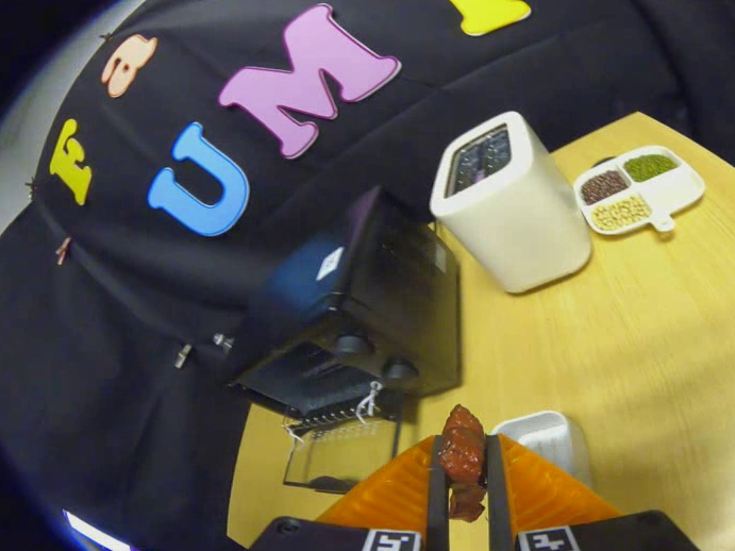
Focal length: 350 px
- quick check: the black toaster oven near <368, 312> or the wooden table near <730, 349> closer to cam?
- Comparing the black toaster oven near <368, 312> with the wooden table near <730, 349>, the nearer to the camera is the wooden table.
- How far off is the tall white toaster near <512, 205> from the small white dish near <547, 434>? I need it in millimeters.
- A straight line from the small white dish near <547, 434> to the tall white toaster near <512, 205> would be 232 millimeters long.
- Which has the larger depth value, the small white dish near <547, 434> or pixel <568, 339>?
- Of the small white dish near <547, 434> and pixel <568, 339>, the one sitting further away is pixel <568, 339>.
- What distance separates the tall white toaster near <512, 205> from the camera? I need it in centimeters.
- The distance from the camera to the tall white toaster near <512, 205> is 28.8 centimeters.
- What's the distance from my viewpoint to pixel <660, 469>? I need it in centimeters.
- Looking through the camera, pixel <660, 469> is about 14.1 centimeters away.
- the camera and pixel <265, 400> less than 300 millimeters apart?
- nope
